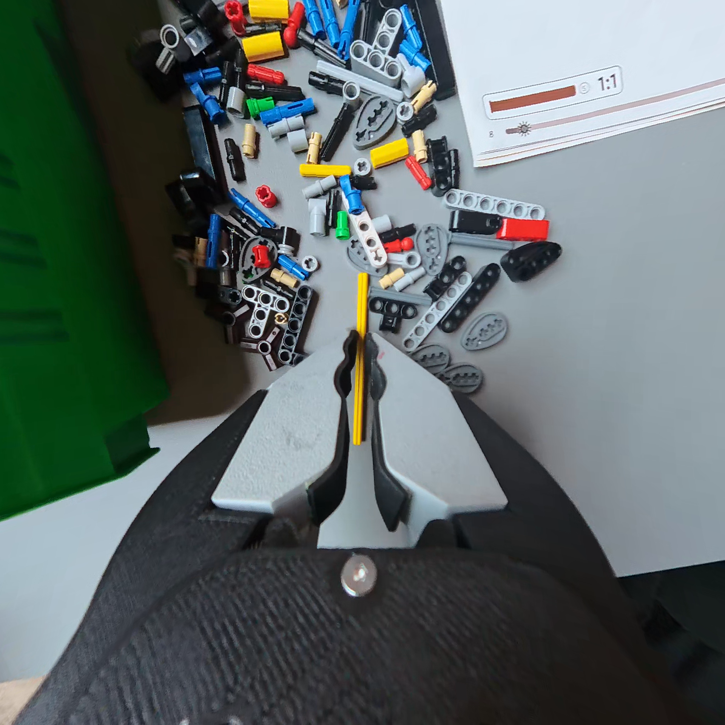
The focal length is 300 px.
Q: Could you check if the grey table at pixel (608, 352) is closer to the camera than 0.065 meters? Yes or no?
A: no
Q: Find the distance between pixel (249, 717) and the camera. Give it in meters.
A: Maybe 0.037 meters.
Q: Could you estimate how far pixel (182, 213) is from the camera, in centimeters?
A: It's 13.5 centimeters away.
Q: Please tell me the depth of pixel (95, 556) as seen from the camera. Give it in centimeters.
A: Maybe 17.5 centimeters.
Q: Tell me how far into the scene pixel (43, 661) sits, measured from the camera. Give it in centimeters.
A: Pixel (43, 661) sits about 18.6 centimeters away.
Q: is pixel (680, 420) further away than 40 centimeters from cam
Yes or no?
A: no
